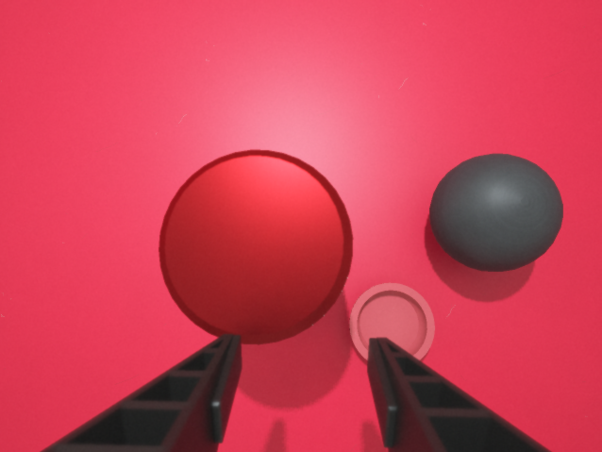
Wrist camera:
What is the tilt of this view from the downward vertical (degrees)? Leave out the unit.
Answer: 8
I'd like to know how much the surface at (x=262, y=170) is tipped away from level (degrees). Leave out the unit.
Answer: 0
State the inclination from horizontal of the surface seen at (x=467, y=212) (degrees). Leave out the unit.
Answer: 47
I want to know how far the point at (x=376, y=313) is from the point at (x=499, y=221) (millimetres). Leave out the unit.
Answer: 93
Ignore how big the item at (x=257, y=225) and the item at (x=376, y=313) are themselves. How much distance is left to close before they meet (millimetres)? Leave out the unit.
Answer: 19
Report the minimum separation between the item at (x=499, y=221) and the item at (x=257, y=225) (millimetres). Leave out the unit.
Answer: 55
